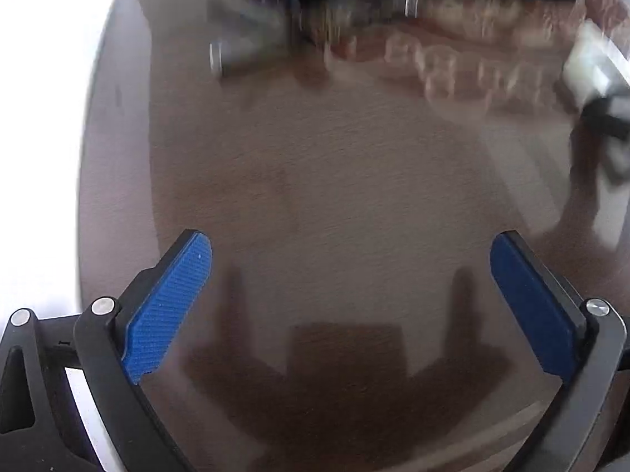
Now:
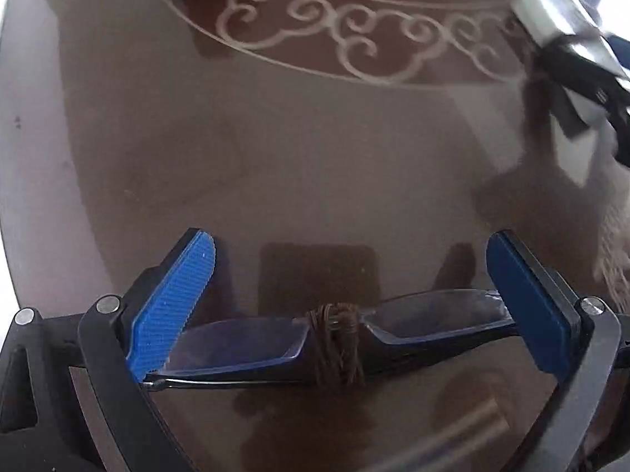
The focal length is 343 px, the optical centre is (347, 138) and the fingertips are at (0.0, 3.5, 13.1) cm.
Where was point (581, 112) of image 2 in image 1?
[619, 168]
